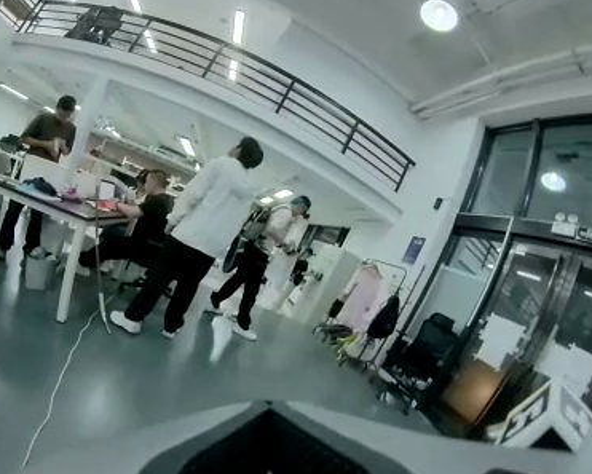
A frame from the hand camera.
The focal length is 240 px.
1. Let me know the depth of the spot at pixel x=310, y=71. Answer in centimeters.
369.3 cm from the camera.
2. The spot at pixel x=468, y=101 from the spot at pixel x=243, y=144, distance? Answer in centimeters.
That's roughly 384.5 cm.
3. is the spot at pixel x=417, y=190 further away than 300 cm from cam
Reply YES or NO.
YES
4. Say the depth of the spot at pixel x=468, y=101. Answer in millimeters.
Its depth is about 3344 mm.
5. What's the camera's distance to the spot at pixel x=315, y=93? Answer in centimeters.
I'd say 373.8 cm.
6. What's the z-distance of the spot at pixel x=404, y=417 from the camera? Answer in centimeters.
It's about 210.1 cm away.
